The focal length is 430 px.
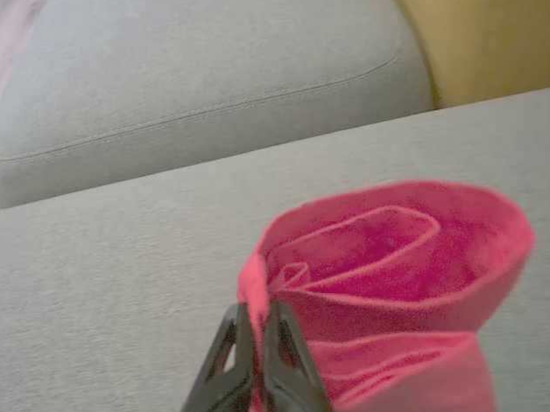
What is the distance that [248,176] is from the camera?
34.8 centimetres

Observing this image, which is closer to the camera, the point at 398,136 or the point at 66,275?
the point at 66,275

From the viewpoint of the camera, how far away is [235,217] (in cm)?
30.9

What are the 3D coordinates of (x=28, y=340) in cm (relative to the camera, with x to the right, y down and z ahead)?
(-16.1, 8.7, 26.2)

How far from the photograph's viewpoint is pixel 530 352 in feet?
0.68

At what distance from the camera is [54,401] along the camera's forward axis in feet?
0.75

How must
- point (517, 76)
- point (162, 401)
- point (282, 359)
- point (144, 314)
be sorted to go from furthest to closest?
point (517, 76) > point (144, 314) > point (162, 401) > point (282, 359)

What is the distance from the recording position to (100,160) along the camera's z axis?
501 millimetres

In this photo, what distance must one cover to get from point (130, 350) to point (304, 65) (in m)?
0.36

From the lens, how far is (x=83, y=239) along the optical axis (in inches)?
12.87

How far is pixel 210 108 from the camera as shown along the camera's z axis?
490mm

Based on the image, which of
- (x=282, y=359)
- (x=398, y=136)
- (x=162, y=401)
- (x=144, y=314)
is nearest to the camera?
(x=282, y=359)

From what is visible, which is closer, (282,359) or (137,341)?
(282,359)

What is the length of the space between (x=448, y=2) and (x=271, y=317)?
482 millimetres

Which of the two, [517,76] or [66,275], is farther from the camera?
[517,76]

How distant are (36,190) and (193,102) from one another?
217 millimetres

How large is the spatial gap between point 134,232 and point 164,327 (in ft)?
0.32

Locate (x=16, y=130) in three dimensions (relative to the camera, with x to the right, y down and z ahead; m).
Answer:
(-0.313, -0.091, 0.523)

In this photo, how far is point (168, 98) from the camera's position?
0.50 meters

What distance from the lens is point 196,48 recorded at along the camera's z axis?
534 millimetres

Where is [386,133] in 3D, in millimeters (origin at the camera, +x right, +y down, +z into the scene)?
(88, -56, 361)

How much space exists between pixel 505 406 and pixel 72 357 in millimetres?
238

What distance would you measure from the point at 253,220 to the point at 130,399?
5.55 inches
